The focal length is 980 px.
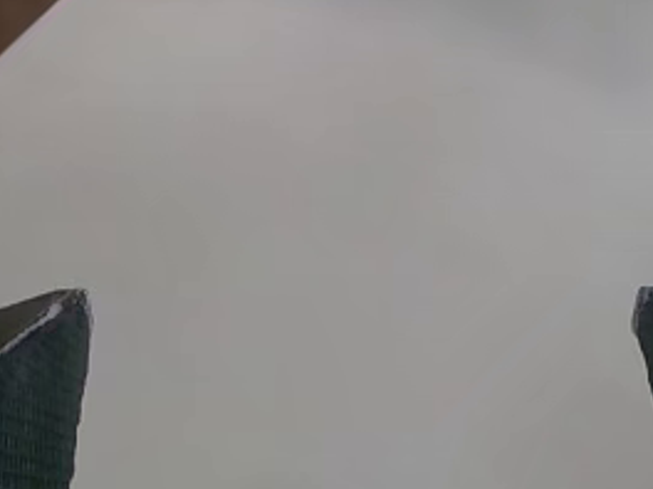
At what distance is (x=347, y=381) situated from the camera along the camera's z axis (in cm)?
15.2

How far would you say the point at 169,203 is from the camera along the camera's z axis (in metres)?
0.176

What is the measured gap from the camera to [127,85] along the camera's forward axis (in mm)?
198

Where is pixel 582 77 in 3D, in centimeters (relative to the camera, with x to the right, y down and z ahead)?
(5.7, -3.8, 22.3)

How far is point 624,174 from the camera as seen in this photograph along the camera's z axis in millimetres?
201

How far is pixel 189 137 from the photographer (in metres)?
0.190

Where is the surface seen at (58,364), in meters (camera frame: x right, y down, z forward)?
(-0.026, 0.012, 0.094)

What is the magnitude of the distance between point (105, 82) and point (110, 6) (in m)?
0.029

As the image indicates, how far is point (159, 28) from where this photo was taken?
214 mm

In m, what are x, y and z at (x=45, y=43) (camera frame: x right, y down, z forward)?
(-0.059, -0.043, 0.204)

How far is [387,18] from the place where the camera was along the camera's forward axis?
229 millimetres

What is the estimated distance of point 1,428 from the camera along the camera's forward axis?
0.076 meters

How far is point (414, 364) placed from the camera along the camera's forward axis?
0.513ft
